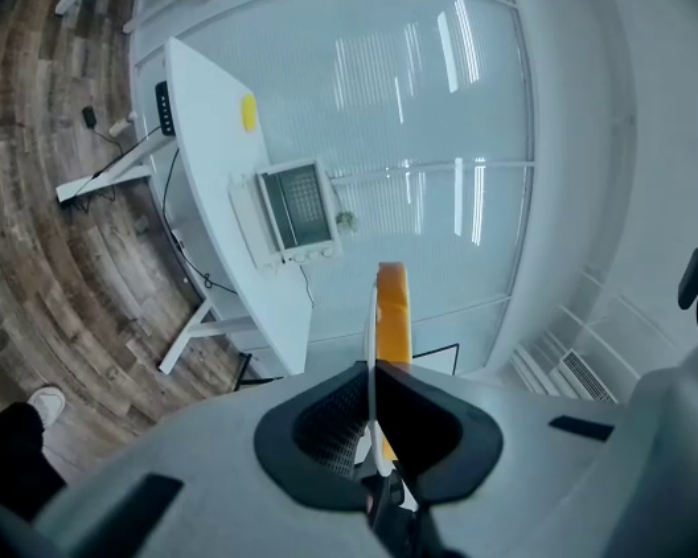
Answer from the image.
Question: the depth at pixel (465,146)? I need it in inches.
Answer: 33.3 inches

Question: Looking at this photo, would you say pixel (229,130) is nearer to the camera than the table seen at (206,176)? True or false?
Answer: false

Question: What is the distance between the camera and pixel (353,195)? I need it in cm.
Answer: 99.5 centimeters

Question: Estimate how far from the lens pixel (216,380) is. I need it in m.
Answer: 1.203 meters

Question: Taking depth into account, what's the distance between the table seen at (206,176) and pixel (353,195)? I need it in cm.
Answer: 72.3 centimeters

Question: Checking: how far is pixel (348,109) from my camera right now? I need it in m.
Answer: 0.761 meters

